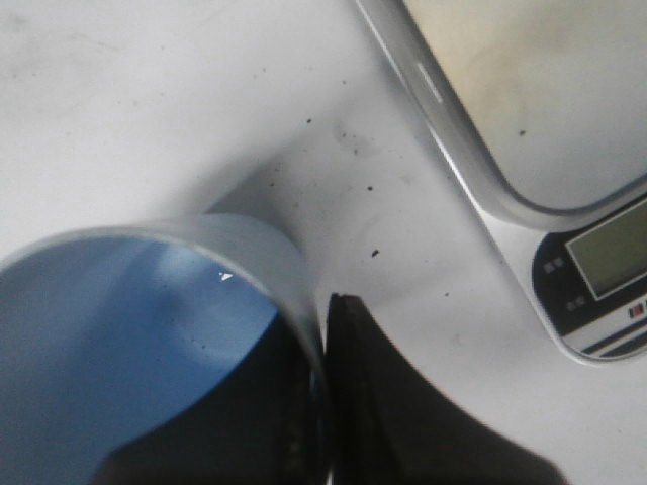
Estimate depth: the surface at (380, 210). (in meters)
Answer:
about 0.167 meters
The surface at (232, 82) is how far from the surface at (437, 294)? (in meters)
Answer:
about 0.099 meters
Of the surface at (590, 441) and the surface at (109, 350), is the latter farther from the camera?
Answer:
no
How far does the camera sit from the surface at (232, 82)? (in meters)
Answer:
about 0.163 meters
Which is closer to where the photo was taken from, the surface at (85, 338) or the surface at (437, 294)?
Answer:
the surface at (85, 338)
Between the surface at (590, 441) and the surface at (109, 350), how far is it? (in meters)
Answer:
about 0.167 meters
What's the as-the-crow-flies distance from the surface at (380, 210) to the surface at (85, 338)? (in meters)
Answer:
about 0.098 meters
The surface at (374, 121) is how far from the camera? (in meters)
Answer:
about 0.163 meters
